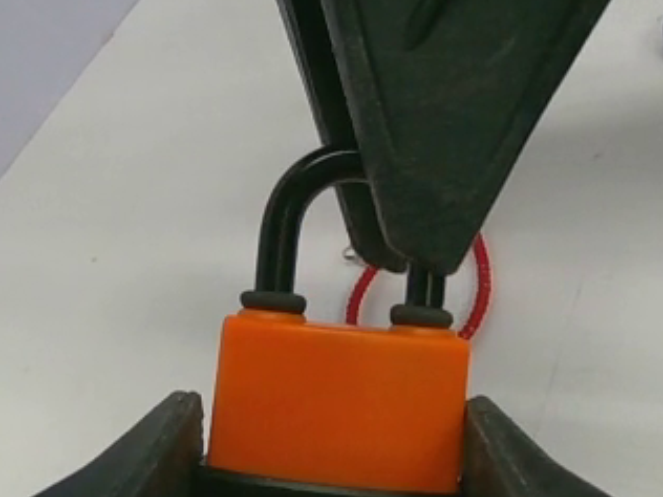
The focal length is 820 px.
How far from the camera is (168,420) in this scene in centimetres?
12.5

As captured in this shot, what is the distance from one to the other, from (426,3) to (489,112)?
0.019 meters

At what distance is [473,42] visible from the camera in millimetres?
127

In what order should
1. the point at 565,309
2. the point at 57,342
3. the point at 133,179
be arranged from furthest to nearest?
the point at 133,179 > the point at 57,342 > the point at 565,309

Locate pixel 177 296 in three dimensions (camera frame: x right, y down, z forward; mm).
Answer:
(-81, 26, 430)

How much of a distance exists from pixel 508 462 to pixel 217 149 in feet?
1.392

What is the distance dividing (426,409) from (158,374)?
0.949 ft

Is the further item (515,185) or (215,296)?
(215,296)

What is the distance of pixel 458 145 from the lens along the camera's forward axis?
5.03 inches

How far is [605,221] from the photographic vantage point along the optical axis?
1.103 feet

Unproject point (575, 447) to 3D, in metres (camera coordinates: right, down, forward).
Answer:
(0.084, 0.069, 0.275)

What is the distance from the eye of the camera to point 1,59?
621 mm

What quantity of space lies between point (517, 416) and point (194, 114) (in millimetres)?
336

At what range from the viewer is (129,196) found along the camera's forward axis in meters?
0.520

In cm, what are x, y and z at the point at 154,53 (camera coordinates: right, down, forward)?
(-13.6, -14.9, 64.1)

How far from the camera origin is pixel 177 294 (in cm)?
43.2

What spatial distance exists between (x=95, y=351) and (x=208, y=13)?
32.0 cm

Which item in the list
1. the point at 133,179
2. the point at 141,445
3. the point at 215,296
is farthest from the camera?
the point at 133,179

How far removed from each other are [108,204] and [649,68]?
1.078ft

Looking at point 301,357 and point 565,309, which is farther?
point 565,309

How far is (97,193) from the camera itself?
0.540m

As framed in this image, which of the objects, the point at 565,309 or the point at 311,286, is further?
the point at 311,286

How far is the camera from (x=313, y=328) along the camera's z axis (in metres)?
0.129
